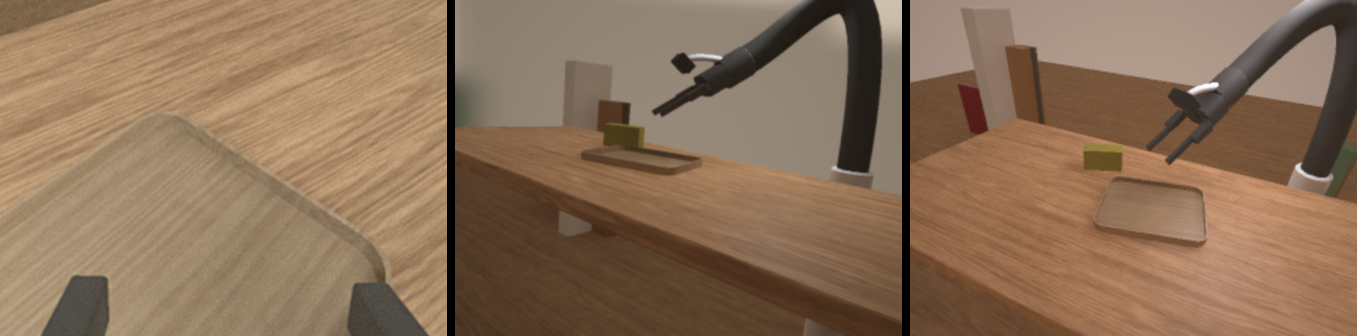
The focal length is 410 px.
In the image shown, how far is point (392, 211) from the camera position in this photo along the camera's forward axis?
248 millimetres

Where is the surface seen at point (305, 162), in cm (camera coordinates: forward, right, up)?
(27.0, 5.3, 0.4)

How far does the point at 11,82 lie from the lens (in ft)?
1.023

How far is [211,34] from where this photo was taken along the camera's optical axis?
35.8 cm

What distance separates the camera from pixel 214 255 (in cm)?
22.3

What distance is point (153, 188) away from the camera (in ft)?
0.815

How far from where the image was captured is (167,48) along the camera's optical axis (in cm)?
34.4

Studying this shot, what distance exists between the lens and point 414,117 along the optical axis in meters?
0.299

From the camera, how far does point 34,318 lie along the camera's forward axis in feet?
0.647

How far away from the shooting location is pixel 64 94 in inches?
11.97
